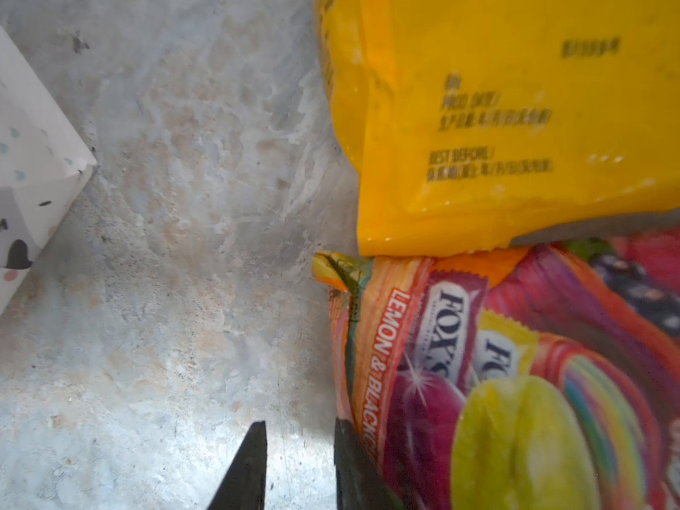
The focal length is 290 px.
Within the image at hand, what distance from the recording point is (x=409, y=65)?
0.069 m

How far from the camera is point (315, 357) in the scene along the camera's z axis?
118 mm

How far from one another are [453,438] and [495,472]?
1.1 cm

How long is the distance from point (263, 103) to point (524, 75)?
0.307 feet

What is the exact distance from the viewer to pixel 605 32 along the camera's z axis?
0.258ft

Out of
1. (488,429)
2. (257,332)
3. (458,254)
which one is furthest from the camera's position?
(257,332)

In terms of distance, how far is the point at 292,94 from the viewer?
12.5 centimetres

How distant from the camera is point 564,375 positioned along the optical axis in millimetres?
77

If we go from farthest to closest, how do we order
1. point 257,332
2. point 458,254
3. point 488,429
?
point 257,332 → point 458,254 → point 488,429

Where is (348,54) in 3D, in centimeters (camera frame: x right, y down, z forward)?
(0.1, -4.7, 7.6)

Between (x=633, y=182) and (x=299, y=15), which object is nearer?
(x=633, y=182)

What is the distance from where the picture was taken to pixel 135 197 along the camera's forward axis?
0.123m

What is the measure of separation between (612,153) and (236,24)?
0.141m

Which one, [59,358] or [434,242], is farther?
[59,358]

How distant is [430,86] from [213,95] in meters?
0.100

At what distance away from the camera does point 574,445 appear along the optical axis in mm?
72

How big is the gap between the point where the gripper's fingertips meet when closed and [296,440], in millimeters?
32

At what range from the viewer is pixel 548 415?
0.074 metres

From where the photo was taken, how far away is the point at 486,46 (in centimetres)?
7.2

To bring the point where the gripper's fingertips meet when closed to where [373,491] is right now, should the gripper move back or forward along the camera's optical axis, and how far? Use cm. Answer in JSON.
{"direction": "back", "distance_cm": 2.7}

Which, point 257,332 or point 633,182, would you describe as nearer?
point 633,182

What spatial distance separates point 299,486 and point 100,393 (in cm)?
10.2

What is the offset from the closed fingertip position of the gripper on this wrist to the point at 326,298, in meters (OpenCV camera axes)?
(0.008, -0.039, 0.030)

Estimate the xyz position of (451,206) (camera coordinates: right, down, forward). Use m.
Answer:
(0.029, -0.012, 0.082)

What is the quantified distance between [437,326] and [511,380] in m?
0.020

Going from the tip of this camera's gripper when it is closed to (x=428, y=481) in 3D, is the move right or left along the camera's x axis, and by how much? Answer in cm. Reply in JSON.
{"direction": "right", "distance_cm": 3.7}

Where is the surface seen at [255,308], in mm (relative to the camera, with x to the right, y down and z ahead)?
(-38, 22, 120)
